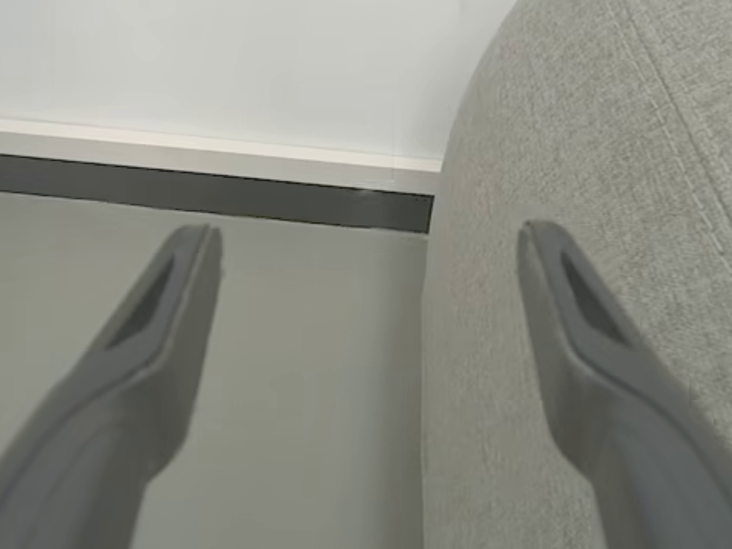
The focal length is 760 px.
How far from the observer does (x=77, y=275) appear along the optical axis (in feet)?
1.756

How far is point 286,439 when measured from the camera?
466mm

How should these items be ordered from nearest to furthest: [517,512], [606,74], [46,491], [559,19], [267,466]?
[46,491]
[517,512]
[606,74]
[559,19]
[267,466]

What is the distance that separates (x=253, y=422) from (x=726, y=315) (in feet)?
1.209

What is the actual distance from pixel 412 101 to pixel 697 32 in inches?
12.51

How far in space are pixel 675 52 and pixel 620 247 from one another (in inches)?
2.40

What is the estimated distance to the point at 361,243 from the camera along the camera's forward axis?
1.890ft

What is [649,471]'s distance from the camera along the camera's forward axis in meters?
0.072

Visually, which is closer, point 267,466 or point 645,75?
point 645,75

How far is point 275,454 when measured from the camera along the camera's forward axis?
45.8 cm

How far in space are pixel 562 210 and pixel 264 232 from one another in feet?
1.306

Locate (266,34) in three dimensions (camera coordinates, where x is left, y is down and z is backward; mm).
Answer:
(64, -155, -474)

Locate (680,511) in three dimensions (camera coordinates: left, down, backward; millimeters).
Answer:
(-29, 22, -68)

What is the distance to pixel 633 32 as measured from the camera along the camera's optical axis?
0.209 meters

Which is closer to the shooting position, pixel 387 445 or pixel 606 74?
pixel 606 74

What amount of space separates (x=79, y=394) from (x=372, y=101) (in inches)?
17.35

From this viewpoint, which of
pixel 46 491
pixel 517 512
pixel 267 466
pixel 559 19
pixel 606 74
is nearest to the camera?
pixel 46 491

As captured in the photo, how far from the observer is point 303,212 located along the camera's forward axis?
57.1 centimetres

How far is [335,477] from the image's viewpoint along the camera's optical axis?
451 millimetres

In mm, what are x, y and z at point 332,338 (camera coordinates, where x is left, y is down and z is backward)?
(23, 43, -518)

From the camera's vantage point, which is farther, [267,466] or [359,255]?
[359,255]

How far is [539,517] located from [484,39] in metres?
0.362

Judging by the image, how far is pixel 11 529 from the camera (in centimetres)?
6.9
